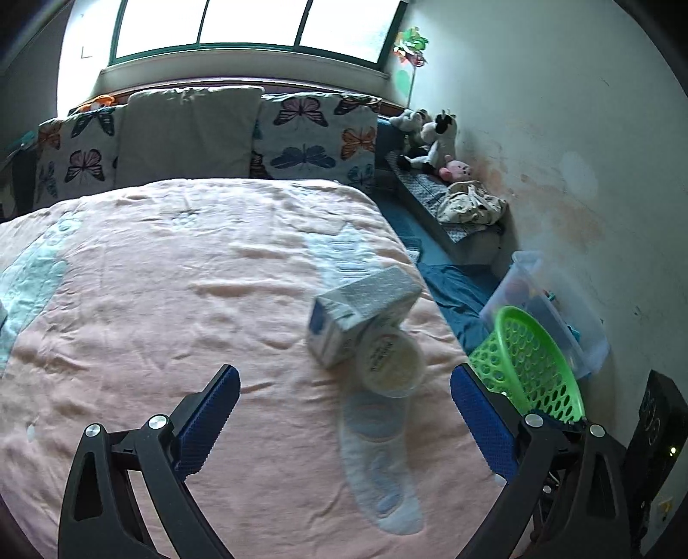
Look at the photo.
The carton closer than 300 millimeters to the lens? Yes.
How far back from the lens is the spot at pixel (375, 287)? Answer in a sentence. The camera is 240 millimeters from the spot at pixel (375, 287).
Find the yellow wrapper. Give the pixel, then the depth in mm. I don't see any yellow wrapper in this image.
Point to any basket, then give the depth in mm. (537, 366), 396 millimeters
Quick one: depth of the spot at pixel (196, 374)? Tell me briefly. 200 millimeters.
